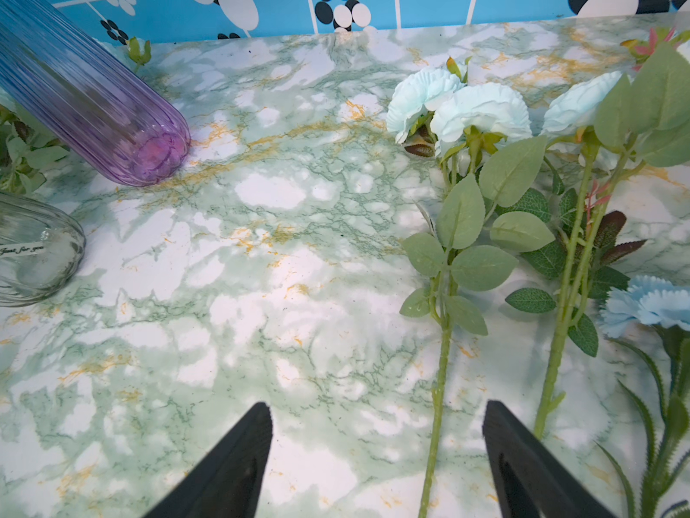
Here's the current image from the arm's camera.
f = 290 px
Q: What move in the plane perpendicular to the gripper's axis makes the tool tip face the purple vase at x=50, y=65 head-on? Answer in a sentence.
A: Shift 0.273 meters to the left and 0.111 meters up.
Q: distance from camera to the purple vase at x=50, y=65? Tell me briefly.
A: Approximately 0.244 meters.
Q: Depth of the blue bloom at x=642, y=303 from the viewer? Tell me briefly.
A: Estimated at 0.169 meters.
Q: If the gripper were to line up with the blue bloom at x=642, y=303, would it shift left or right? Answer in a sentence.
A: For the blue bloom at x=642, y=303, it's right.
